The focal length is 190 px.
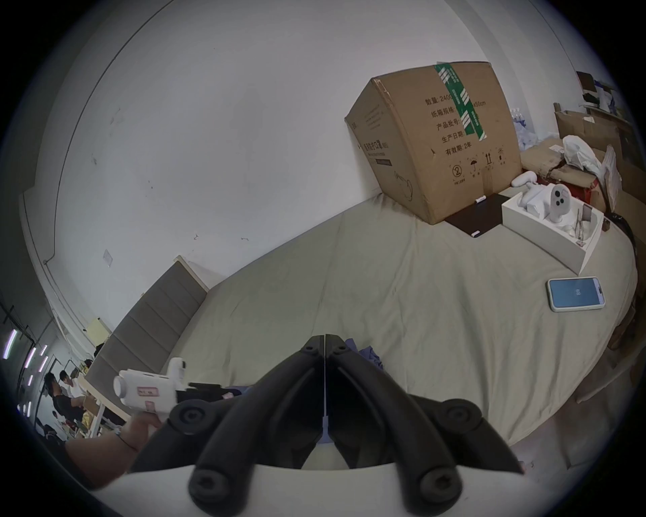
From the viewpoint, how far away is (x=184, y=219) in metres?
1.136

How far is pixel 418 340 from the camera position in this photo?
1.009 feet

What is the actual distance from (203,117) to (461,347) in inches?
60.56

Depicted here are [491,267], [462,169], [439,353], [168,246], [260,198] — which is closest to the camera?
[439,353]

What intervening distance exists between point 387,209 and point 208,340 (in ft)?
3.361

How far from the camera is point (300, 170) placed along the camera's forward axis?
1.040m

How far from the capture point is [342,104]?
85.5 cm

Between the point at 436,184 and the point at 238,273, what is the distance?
128.0 centimetres

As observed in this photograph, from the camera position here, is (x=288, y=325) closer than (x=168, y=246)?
Yes

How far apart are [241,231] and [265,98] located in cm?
86.6

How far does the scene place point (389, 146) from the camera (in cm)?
57.5

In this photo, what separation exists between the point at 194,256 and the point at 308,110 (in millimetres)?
1298

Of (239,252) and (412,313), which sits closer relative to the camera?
(412,313)

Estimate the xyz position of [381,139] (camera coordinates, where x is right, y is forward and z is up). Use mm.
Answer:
(220, 614, 452)

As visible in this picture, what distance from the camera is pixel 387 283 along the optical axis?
0.472m

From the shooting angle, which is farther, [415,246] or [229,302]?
[229,302]

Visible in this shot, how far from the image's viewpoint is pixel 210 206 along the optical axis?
3.637ft

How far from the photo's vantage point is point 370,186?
1095 millimetres

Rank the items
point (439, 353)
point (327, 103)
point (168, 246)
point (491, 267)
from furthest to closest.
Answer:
point (168, 246) > point (327, 103) > point (491, 267) > point (439, 353)

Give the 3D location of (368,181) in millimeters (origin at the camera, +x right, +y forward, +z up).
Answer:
(279, 1078, 469)

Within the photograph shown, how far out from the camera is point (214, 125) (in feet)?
2.822

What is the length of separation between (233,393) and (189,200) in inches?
50.53

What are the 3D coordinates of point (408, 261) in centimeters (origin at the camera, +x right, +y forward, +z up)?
(23.7, 49.2, -0.8)
